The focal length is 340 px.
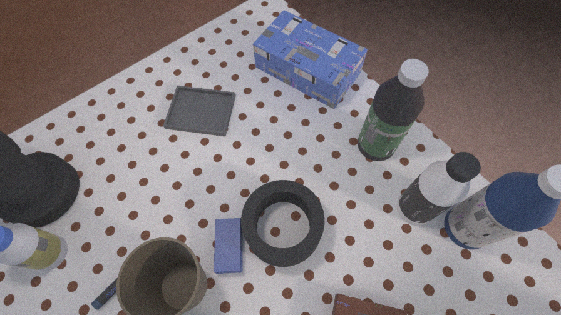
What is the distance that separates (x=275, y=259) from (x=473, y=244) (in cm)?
26.2

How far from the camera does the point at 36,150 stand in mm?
554

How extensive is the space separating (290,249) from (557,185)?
0.932 ft

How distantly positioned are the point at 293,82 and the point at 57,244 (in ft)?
1.40

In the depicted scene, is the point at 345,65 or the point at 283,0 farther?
the point at 283,0

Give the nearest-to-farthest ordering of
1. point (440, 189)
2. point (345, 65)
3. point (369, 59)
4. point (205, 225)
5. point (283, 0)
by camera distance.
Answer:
point (440, 189) → point (205, 225) → point (345, 65) → point (283, 0) → point (369, 59)

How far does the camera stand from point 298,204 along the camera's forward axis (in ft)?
1.62

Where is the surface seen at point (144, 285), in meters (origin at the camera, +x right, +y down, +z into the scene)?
(-0.167, 0.158, 0.418)

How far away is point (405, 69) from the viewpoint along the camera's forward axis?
379 mm

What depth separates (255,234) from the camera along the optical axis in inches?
17.33

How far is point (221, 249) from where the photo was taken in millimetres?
461

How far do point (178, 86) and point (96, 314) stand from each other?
0.36 m

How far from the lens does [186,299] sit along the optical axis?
1.477ft

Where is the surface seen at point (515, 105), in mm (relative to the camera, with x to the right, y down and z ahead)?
(933, -205, 1349)

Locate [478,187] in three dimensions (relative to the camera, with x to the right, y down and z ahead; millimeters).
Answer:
(297, 45, 510)

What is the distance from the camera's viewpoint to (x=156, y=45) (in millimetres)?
1525

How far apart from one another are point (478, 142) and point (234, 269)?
118.0 cm

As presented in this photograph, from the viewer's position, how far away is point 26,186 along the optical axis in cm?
45.1

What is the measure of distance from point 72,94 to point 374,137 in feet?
4.58

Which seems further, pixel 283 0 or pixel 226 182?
pixel 283 0

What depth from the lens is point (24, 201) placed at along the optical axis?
18.34 inches

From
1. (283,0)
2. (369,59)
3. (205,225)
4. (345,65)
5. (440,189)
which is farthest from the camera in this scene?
(369,59)

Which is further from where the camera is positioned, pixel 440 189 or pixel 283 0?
pixel 283 0
